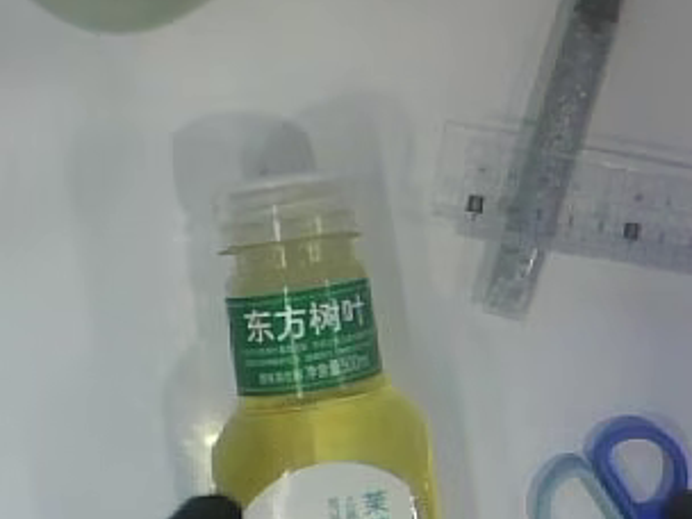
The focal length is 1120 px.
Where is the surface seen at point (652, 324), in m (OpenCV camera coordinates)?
(0.099, 0.021, 0.356)

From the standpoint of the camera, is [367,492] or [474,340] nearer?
[367,492]

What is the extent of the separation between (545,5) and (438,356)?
11.5 cm

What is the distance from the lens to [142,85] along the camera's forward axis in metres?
0.340

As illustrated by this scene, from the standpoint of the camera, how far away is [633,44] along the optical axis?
352 mm

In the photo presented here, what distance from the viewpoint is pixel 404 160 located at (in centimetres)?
34.7

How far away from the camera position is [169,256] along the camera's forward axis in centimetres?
34.2

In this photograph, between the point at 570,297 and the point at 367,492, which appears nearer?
the point at 367,492

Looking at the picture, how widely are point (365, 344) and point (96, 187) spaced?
97mm

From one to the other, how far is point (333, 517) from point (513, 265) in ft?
0.348

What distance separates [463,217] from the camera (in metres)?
0.349

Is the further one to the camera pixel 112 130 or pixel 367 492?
pixel 112 130

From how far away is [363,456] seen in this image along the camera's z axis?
0.950 ft

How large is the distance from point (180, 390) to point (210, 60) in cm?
10.0

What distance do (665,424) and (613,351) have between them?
3.0 centimetres

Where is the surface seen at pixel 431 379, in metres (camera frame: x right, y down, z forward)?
(0.027, 0.038, 0.351)

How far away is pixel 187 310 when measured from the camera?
1.127 feet

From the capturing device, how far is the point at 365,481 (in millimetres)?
288

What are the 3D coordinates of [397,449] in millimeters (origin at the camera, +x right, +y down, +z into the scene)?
(14, 50, 294)

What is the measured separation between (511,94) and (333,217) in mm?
84

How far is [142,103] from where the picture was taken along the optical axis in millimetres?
340
